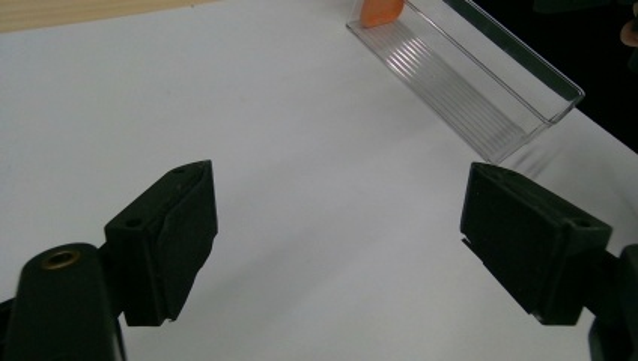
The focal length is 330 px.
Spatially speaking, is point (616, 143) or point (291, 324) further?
point (616, 143)

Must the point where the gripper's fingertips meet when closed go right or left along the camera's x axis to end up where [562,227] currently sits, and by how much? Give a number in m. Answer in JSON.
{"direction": "right", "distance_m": 0.040}

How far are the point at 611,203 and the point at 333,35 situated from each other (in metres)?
0.38

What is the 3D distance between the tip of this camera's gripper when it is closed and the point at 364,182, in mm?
184

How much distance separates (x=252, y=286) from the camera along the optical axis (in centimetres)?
22.0

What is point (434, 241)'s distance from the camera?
280 mm

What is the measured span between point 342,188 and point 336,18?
0.26m

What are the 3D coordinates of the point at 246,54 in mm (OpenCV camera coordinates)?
(-76, -131, 339)

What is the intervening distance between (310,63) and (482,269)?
0.874 feet

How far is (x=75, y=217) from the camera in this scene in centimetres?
21.2

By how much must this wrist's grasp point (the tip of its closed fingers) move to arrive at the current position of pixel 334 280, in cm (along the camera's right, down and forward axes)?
(0.2, 7.1, 12.6)

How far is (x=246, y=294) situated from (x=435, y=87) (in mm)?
324

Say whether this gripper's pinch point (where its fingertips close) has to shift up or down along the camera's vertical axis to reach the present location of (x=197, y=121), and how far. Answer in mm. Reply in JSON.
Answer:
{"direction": "up", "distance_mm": 53}

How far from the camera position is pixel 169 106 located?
27.9cm

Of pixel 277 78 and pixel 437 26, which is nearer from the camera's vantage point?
pixel 277 78

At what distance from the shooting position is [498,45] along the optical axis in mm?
381

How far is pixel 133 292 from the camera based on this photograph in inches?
2.69

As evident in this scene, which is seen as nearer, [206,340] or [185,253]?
[185,253]

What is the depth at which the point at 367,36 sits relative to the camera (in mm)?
417

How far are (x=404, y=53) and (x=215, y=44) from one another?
0.23 metres

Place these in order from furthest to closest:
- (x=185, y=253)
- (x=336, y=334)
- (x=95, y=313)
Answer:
(x=336, y=334) > (x=185, y=253) > (x=95, y=313)

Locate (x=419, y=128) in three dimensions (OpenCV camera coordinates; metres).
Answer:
(0.108, -0.056, 0.352)

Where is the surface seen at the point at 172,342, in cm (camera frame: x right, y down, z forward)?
(-8.6, 9.5, 19.1)

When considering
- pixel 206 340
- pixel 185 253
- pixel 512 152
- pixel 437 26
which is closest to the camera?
pixel 185 253

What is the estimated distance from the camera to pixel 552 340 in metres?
0.26

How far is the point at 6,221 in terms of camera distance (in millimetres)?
200

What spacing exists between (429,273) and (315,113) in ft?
0.58
